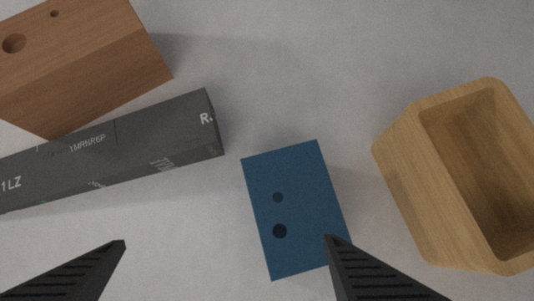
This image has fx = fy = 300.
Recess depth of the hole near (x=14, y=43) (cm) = 0.6
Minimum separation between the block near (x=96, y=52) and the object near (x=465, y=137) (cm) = 16.7
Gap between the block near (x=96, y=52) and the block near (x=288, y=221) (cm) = 10.3
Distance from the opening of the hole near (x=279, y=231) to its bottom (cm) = 1.0
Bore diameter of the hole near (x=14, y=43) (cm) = 1.5
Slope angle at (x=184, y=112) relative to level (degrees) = 10
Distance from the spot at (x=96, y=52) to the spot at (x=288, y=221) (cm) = 15.6
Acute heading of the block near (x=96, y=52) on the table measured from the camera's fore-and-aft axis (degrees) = 61
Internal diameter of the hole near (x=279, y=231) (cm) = 0.8
